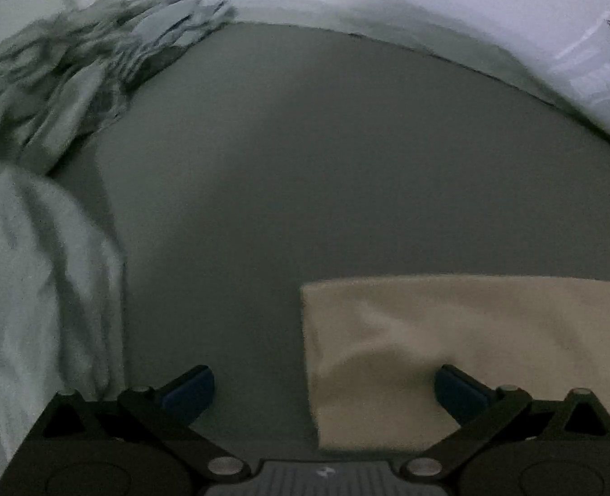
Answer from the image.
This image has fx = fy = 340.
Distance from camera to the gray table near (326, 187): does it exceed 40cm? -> nope
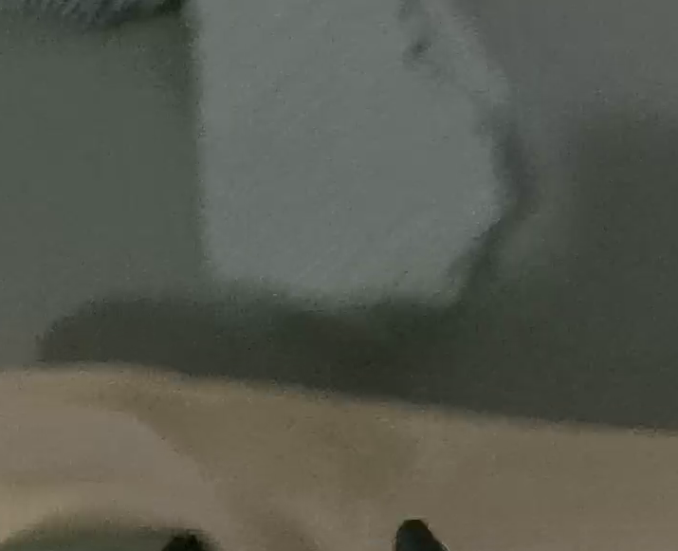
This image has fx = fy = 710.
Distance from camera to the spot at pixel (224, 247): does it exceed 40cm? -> nope
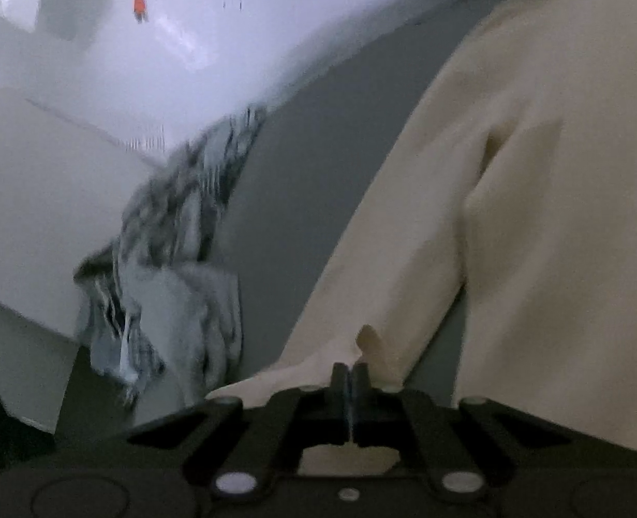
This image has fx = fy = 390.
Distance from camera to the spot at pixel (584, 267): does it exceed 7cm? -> yep
